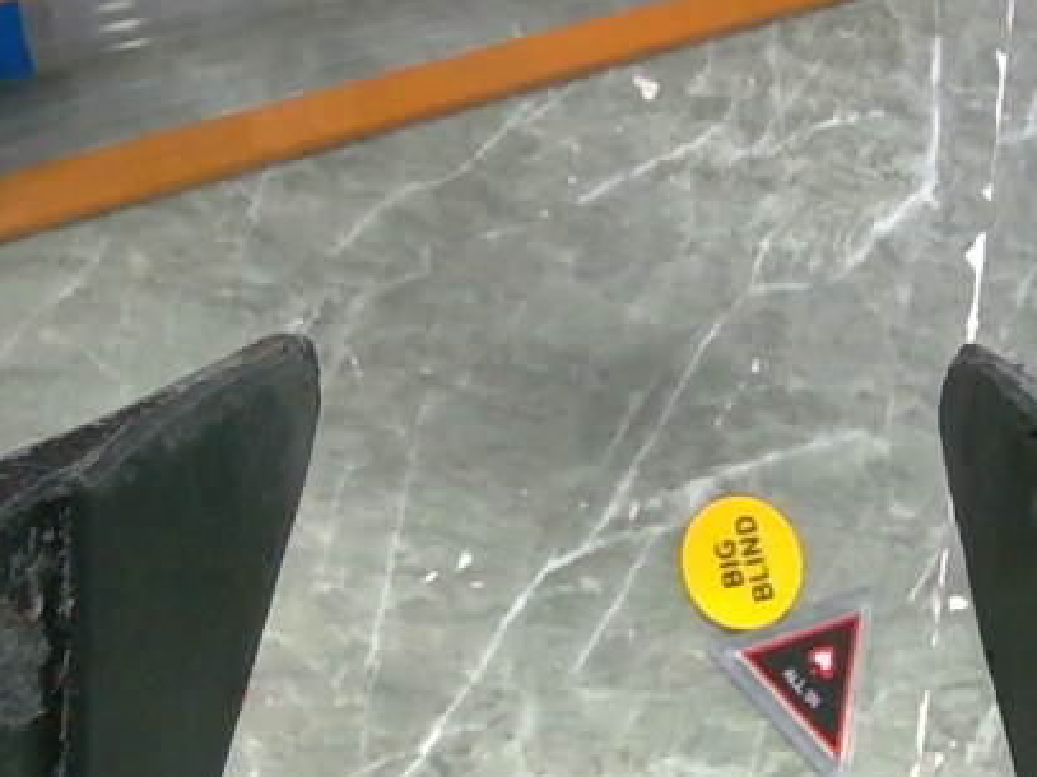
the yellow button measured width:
49 millimetres
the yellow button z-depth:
427 millimetres
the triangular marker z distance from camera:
414 millimetres
